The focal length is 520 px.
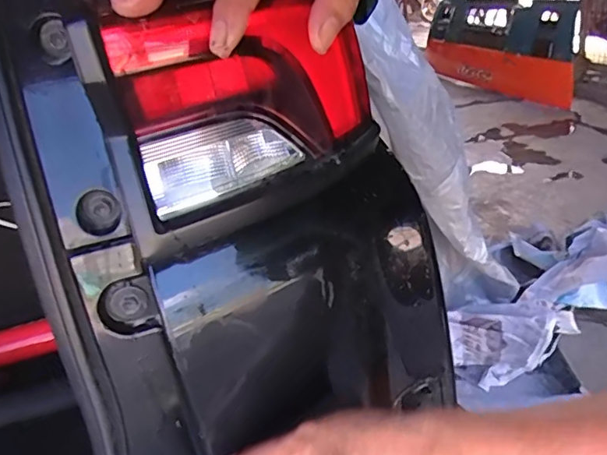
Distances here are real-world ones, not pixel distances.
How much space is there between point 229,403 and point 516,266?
1671 mm

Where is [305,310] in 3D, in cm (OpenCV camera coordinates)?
(0.1, 6.2, 39.3)

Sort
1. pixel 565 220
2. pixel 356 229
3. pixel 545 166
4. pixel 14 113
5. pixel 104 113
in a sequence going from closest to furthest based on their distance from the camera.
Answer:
pixel 104 113 < pixel 14 113 < pixel 356 229 < pixel 565 220 < pixel 545 166

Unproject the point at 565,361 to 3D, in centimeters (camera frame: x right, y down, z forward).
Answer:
(73.0, 37.1, 145.1)

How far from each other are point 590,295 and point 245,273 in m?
1.485

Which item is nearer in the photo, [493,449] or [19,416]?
[493,449]

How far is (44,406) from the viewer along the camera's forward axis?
24.85 inches

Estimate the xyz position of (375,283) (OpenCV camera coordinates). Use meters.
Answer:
(0.048, 0.037, 0.351)

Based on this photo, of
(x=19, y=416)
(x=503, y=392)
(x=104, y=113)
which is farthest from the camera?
(x=503, y=392)

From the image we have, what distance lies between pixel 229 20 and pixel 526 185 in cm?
245.0

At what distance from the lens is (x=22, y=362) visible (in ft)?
2.395

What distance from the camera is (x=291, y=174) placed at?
31.6 centimetres

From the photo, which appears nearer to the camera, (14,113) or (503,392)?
(14,113)

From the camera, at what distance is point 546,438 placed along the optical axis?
0.844 ft

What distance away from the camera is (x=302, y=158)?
326 millimetres

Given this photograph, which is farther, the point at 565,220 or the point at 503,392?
the point at 565,220

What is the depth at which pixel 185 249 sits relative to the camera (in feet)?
0.944

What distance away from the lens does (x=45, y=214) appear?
0.297m

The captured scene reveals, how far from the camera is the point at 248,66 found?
310 mm

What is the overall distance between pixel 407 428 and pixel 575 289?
1.414 metres

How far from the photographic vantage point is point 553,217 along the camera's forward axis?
2298 millimetres

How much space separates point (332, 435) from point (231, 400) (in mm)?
89

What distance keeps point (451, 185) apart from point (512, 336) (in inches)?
18.08
